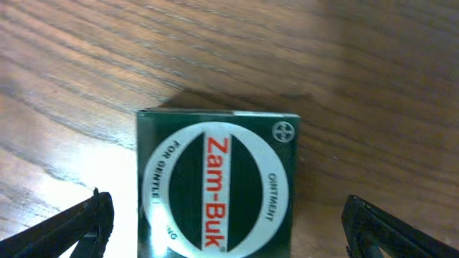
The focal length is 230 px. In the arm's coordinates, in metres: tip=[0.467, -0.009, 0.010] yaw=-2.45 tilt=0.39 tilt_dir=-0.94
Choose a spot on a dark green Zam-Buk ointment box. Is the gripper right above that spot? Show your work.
Dark green Zam-Buk ointment box: pixel (215, 180)
Going straight down, the gripper lands at: (226, 213)
Error right in the picture ≈ -0.005 m
Error up in the picture ≈ 0.014 m
Picture right, in the arm's axes = (cos(yaw), sin(yaw)) = (cos(-2.45), sin(-2.45)) = (-0.770, -0.638)
Picture up, in the arm's axes = (-sin(yaw), cos(yaw)) = (0.638, -0.770)
Move = error right × picture right + error up × picture up = -0.005 × (-0.770, -0.638) + 0.014 × (0.638, -0.770) = (0.013, -0.008) m
New position = tip + move = (0.467, -0.009) + (0.013, -0.008) = (0.480, -0.017) m
Distance to move = √(0.013² + (-0.008)²) = 0.015 m
Lined up (within 0.02 m)? 0.015 < 0.02, so yes
